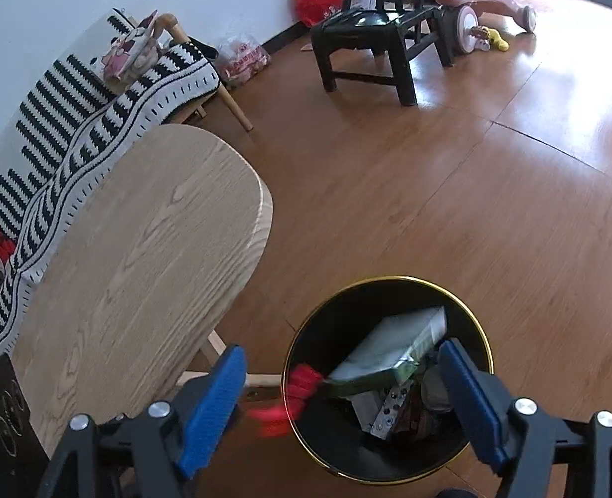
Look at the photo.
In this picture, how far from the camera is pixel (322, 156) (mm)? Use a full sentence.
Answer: The distance from the camera to pixel (322, 156) is 940 mm.
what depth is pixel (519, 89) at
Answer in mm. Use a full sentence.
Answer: The distance from the camera to pixel (519, 89) comes out to 746 mm.
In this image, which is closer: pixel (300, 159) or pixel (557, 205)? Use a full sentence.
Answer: Out of pixel (300, 159) and pixel (557, 205), closest to the camera is pixel (557, 205).
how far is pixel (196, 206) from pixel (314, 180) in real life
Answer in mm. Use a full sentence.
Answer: The vector from pixel (314, 180) to pixel (196, 206) has a length of 653 mm.
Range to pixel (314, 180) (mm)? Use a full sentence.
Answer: The distance from the camera to pixel (314, 180) comes out to 898 mm.
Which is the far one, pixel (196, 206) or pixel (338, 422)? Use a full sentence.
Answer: Looking at pixel (196, 206) and pixel (338, 422), the one further back is pixel (338, 422).
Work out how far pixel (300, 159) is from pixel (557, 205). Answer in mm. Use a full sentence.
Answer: The real-world distance between pixel (300, 159) and pixel (557, 205) is approximately 769 mm.
